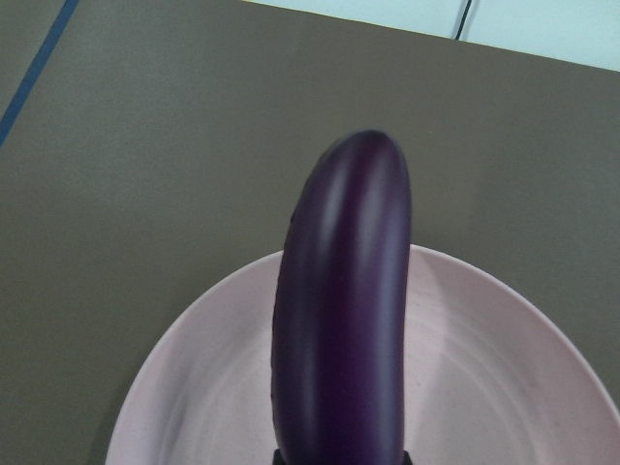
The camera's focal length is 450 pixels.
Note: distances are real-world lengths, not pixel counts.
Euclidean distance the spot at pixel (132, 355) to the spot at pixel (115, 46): 8.2 inches
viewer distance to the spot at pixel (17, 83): 12.1 inches
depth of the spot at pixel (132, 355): 9.7 inches
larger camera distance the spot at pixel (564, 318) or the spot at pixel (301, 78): the spot at pixel (301, 78)
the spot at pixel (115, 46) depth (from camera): 12.2 inches
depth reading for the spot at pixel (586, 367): 7.6 inches
